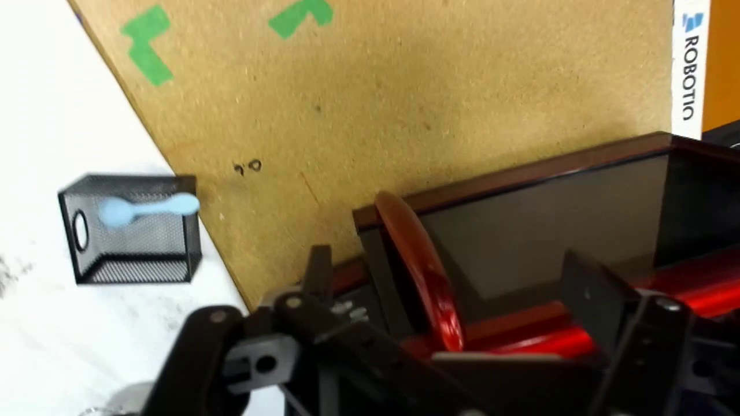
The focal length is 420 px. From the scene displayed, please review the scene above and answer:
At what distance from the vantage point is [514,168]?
19.43 inches

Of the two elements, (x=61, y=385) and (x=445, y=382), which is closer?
(x=445, y=382)

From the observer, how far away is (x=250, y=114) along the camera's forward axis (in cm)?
44.7

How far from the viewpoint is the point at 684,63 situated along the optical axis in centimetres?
50.4

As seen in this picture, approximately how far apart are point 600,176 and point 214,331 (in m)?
0.440

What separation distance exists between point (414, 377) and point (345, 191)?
0.420 metres

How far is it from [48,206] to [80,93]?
0.127 m

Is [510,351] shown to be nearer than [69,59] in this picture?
Yes

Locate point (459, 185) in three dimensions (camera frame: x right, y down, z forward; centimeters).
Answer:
(10.1, -2.7, 48.1)

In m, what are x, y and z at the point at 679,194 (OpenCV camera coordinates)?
(0.281, -0.014, 0.386)

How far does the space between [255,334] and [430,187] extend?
41.8cm

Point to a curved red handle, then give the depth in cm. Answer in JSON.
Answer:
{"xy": [419, 260], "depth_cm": 30.5}

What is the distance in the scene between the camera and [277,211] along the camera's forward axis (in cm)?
49.1

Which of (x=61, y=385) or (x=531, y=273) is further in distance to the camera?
(x=61, y=385)

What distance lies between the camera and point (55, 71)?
403 millimetres

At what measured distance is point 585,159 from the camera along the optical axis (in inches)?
18.41

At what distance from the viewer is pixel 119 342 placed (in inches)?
20.18

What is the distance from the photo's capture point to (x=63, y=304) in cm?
48.6
